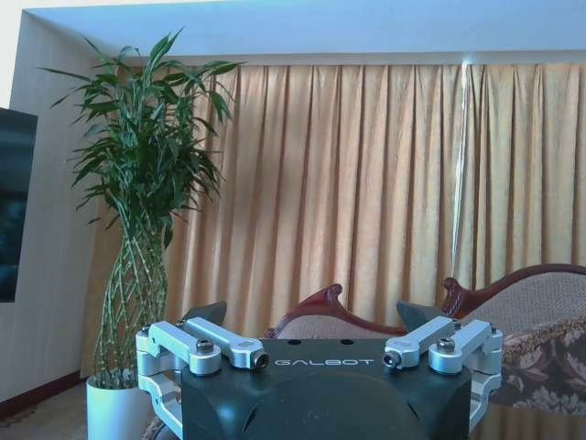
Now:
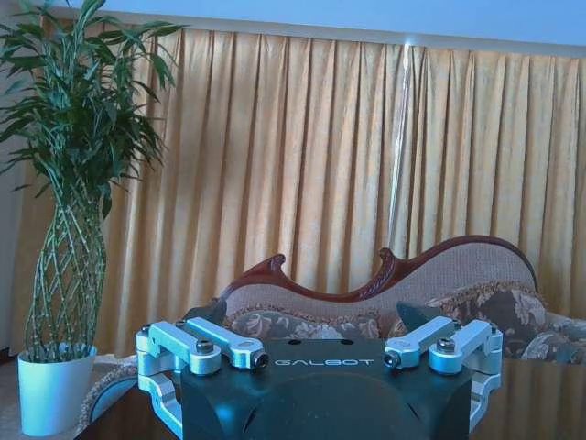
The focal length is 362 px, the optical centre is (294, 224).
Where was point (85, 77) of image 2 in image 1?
[151, 117]
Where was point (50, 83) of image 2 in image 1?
[121, 125]
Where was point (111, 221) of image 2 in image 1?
[172, 251]
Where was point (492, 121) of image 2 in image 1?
[566, 137]
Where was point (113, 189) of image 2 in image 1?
[175, 220]
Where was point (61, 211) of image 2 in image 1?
[128, 242]
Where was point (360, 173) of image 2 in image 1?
[418, 198]
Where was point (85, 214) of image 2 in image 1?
[149, 245]
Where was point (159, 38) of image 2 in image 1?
[217, 77]
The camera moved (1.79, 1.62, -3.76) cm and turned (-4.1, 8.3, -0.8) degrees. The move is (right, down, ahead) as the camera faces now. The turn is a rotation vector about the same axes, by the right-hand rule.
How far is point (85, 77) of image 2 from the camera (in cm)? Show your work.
In image 1: (151, 117)
Lens distortion: small
Corrected for the turn = (151, 117) rotated by (4.1, -8.3, 0.8) degrees = (83, 76)
Disparity in x = 83 − 85 = -2 px, too small to triangulate
Depth ≈ 164.0 cm
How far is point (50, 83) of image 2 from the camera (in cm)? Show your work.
In image 1: (121, 125)
Lens distortion: small
Corrected for the turn = (121, 125) rotated by (4.1, -8.3, 0.8) degrees = (48, 83)
Disparity in x = 48 − 50 = -2 px, too small to triangulate
Depth ≈ 167.0 cm
